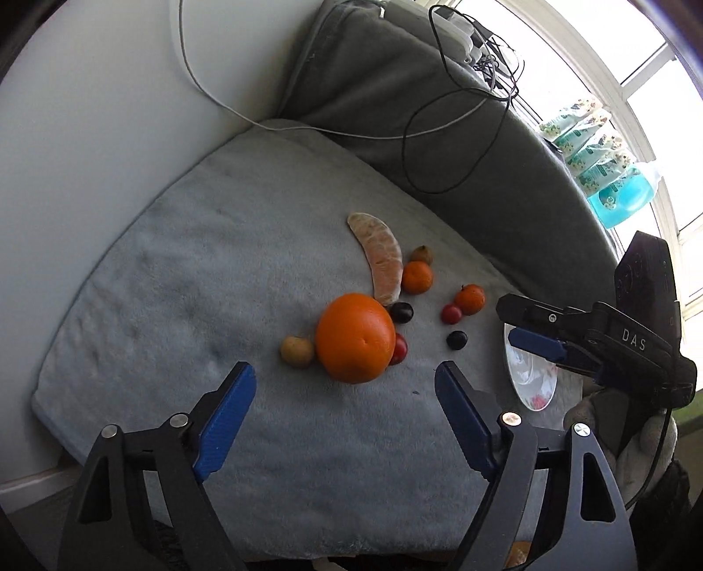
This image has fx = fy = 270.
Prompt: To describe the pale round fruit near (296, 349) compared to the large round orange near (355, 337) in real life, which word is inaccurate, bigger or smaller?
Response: bigger

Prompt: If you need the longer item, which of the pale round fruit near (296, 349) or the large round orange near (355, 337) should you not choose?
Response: the pale round fruit

